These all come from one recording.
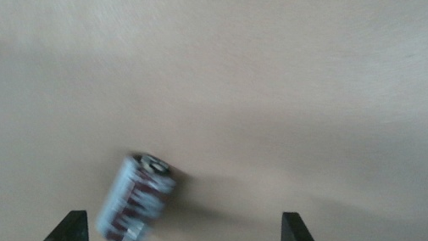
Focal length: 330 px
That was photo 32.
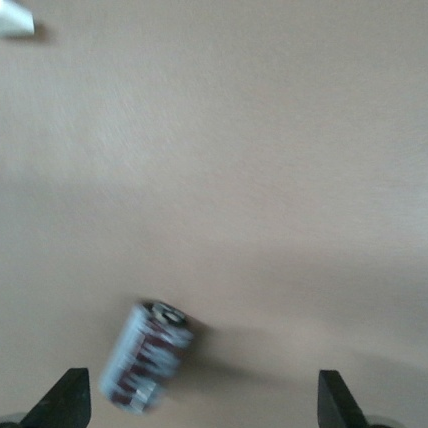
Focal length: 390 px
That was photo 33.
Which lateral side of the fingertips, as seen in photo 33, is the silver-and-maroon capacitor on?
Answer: Left.
